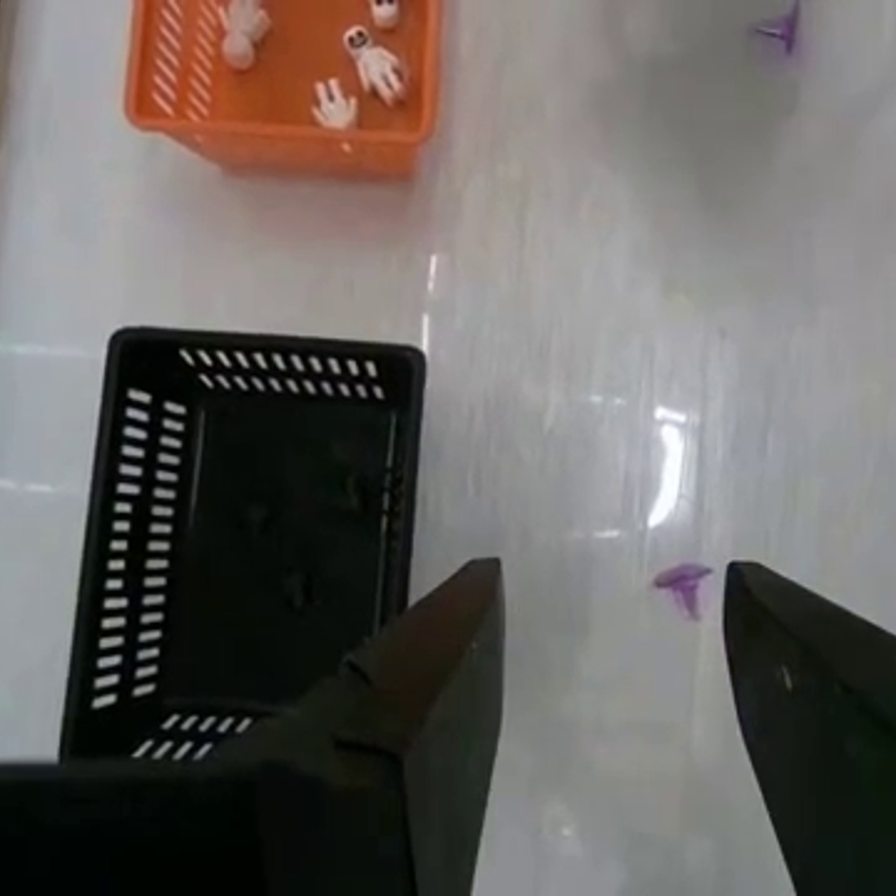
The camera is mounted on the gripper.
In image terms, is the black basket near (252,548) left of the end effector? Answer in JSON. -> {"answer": true}
